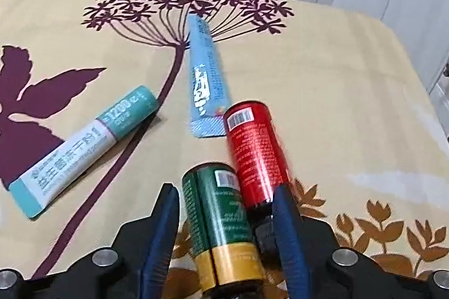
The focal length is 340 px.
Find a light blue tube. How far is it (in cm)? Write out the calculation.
Position in the image: (204, 79)
Edge pixels: (189, 76), (224, 75)
Size in pixels = √((224 − 189)² + (76 − 75)²) = 35 px
Physical size ≈ 2.0 cm
Depth = focal length × physical size ÷ size in pixels = 340 × 2.0 ÷ 35 = 19.4 cm
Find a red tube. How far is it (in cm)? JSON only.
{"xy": [256, 154], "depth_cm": 14.7}
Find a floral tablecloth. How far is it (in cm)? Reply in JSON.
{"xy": [363, 85], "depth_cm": 21.4}
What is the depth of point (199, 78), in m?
0.192
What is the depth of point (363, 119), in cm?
19.2
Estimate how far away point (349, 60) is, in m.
0.233
